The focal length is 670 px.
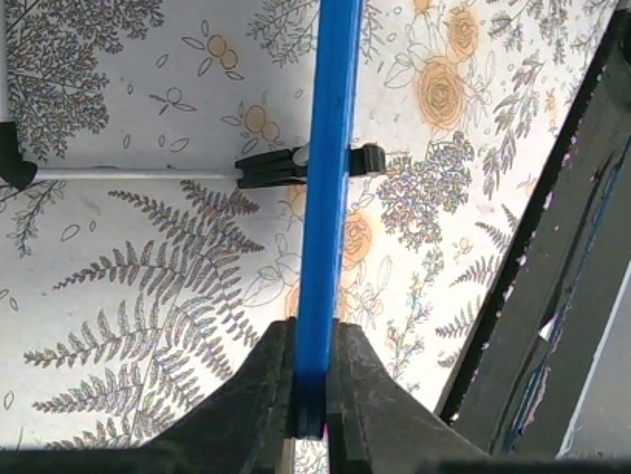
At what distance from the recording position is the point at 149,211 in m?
0.284

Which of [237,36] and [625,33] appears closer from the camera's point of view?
[237,36]

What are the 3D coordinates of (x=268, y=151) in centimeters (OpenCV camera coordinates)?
(-2.2, -4.0, 31.7)

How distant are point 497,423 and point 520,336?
0.060 m

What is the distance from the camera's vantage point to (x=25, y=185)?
25.0 centimetres

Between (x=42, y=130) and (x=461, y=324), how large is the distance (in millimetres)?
265

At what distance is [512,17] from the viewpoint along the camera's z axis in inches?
16.77

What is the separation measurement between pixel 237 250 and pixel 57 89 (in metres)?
0.103

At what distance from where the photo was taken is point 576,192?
0.480 metres

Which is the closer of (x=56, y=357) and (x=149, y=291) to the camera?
(x=56, y=357)

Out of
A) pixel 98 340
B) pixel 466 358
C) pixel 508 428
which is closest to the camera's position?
pixel 98 340

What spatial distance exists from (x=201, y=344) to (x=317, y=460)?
185mm

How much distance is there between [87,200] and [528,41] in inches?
12.12

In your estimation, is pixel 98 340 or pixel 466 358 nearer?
pixel 98 340

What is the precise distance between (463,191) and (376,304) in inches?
3.73

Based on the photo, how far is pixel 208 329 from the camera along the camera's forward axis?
303 mm

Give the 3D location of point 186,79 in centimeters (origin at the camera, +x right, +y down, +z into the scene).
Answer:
(-5.6, -6.8, 29.0)

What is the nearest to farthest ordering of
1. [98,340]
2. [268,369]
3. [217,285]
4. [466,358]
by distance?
[268,369], [98,340], [217,285], [466,358]

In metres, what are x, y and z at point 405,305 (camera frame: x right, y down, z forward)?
(0.052, 0.040, 0.380)

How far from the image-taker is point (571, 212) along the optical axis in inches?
18.80

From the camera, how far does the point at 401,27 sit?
368mm

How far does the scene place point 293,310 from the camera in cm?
33.2

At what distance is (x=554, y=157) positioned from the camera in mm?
463
